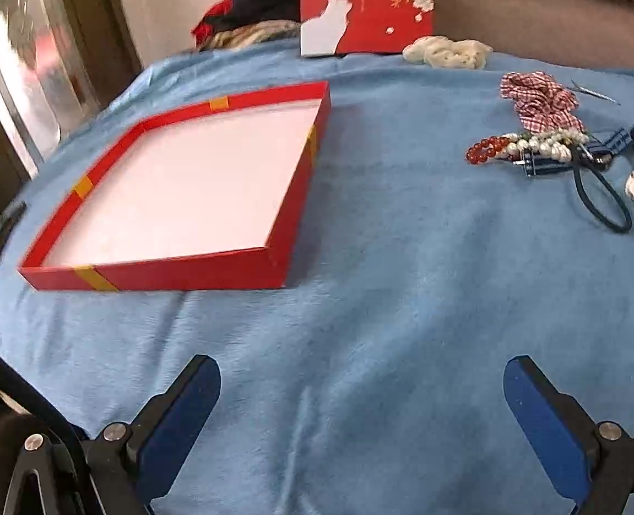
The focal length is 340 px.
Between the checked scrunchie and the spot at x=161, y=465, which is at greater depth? checked scrunchie
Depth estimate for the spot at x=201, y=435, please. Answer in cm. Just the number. 13.7
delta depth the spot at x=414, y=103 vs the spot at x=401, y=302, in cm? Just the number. 15.8
